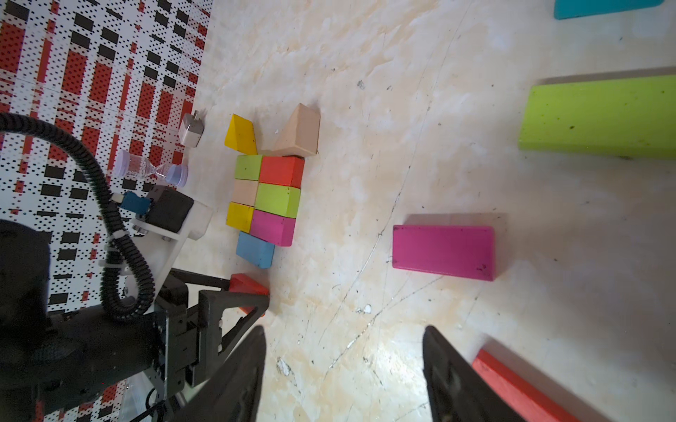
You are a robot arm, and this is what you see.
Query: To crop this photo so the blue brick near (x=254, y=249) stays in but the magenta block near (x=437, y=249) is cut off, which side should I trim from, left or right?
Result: right
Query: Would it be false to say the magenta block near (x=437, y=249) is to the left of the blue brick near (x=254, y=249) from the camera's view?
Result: yes
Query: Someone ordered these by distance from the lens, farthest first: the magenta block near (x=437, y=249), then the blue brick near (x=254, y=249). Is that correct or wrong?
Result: wrong
